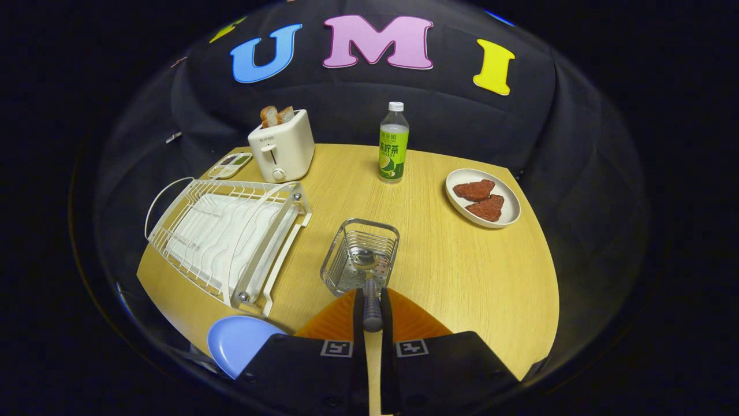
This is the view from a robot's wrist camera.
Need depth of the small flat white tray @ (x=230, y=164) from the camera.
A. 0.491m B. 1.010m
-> A
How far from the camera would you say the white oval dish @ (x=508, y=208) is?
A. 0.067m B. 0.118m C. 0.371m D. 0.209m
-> C
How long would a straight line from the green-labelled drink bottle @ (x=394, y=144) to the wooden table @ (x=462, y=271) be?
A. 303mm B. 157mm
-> A
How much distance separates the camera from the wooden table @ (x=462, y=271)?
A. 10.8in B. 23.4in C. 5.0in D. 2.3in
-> A
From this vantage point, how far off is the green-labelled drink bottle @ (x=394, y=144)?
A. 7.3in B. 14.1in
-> B
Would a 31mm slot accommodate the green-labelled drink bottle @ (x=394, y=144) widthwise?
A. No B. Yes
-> A
